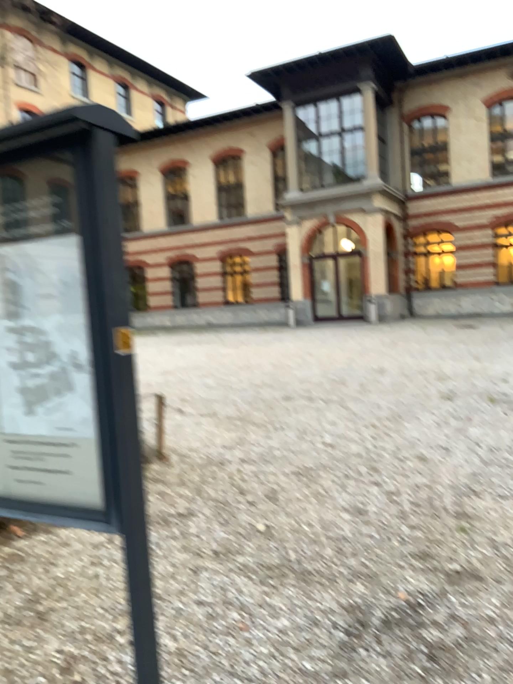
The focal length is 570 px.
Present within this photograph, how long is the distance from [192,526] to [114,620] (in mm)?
1023

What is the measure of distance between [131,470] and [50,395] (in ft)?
1.17

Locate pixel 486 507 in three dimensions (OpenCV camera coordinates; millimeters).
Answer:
(1503, 1127, 3732)

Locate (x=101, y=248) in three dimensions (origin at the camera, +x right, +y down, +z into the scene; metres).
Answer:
(-0.42, -0.23, 1.57)

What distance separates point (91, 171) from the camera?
1.56 metres

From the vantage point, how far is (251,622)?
2570 millimetres

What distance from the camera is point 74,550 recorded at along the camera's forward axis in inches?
133

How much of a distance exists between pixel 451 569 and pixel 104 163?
262cm

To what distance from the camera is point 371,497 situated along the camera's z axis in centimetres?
399

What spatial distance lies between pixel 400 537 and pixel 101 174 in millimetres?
2737

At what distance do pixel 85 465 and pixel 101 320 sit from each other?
437 millimetres

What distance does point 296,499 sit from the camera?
3.98m

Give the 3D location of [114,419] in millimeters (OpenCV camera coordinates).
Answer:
(-391, 236, 1596)

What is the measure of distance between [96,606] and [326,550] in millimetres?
1262

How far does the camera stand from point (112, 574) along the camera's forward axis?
3.06 meters

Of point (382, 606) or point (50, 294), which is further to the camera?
point (382, 606)

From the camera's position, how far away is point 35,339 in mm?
1733

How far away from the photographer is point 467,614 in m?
2.58

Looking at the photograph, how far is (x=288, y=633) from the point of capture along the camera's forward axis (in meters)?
2.48
